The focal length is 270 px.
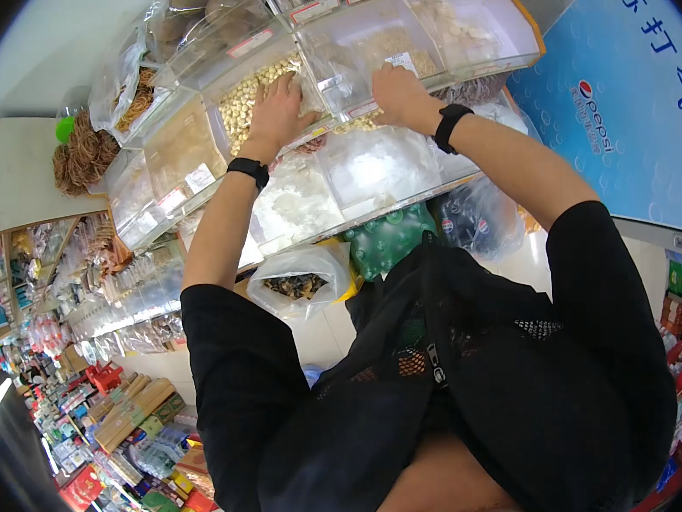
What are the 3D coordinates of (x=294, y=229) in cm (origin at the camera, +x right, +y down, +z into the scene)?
(-13.8, -7.7, 78.1)

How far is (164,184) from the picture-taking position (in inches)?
20.01

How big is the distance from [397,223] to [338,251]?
0.218 meters

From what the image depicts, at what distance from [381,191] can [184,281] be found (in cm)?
57.4

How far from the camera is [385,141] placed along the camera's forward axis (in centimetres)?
68.2

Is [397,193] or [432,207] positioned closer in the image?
[397,193]

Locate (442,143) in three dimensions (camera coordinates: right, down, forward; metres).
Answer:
(0.125, -0.139, 0.291)

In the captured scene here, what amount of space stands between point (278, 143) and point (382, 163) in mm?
397

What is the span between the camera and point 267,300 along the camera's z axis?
864 millimetres

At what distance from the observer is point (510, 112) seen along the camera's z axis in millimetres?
524

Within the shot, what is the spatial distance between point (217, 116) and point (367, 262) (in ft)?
2.150

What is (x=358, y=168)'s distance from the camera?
0.736 m

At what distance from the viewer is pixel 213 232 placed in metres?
0.300

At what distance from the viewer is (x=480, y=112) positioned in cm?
54.8

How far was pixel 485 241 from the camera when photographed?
0.757 m

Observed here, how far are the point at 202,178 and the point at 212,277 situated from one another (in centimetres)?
32.4

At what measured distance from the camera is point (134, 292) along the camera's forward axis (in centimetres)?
100.5

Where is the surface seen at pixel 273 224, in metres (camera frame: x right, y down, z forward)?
(-0.209, -0.098, 0.807)

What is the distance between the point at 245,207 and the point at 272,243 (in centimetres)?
48.2
